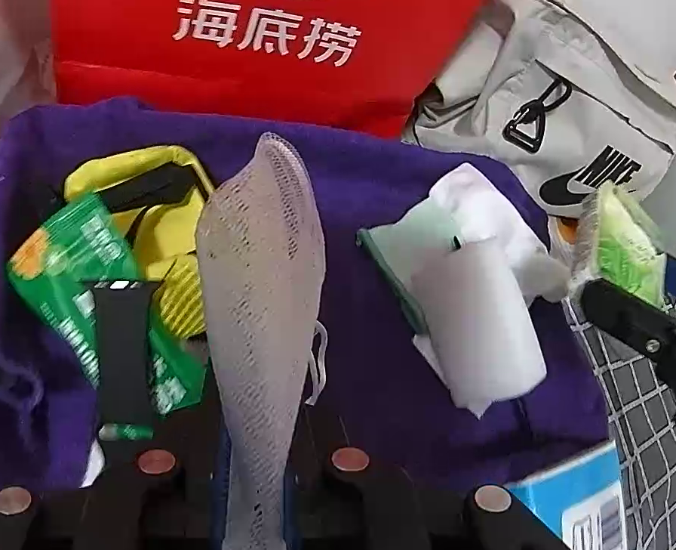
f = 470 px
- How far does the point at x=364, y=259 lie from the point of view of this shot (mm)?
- Estimated at 277 millimeters.
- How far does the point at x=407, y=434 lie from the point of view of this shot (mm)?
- Estimated at 236 millimeters.
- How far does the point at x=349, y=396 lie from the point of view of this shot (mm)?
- Estimated at 232 millimeters.
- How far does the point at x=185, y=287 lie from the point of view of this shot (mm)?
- Estimated at 175 millimeters.
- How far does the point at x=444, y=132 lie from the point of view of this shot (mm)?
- Estimated at 346 millimeters.
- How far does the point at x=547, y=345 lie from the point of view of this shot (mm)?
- Estimated at 287 millimeters.
